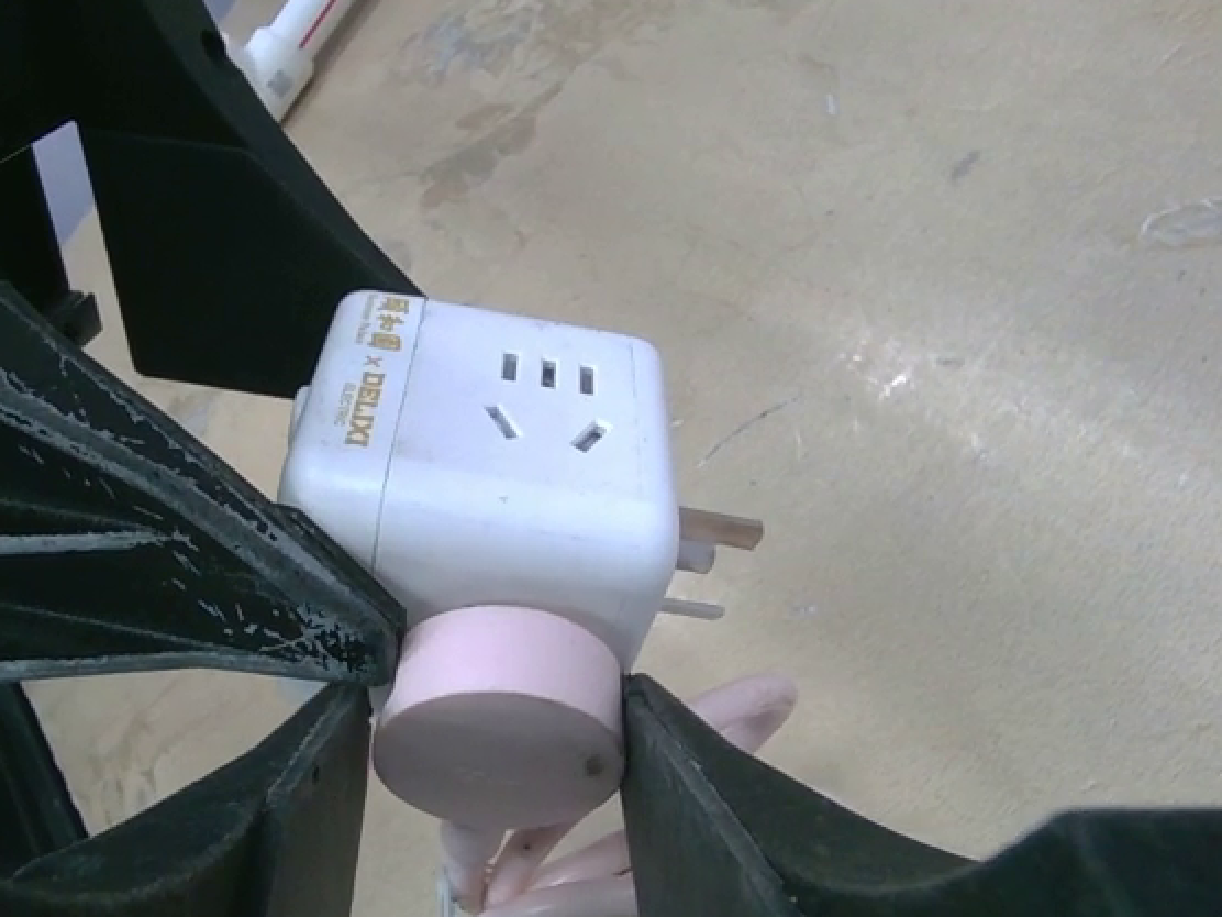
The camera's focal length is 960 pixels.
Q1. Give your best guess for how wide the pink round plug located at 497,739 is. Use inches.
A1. Probably around 1.3 in.

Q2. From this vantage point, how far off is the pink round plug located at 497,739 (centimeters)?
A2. 13.0 cm from the camera.

